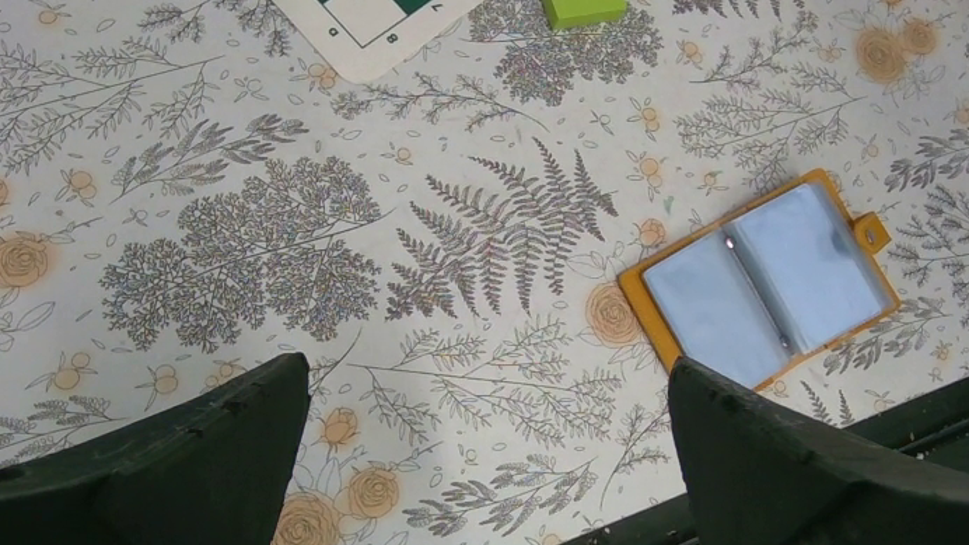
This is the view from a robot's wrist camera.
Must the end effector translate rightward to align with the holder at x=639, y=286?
yes
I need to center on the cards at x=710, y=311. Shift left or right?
The answer is right.
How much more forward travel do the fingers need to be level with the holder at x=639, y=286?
15.6 centimetres forward.
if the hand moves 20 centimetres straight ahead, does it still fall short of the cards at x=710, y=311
no
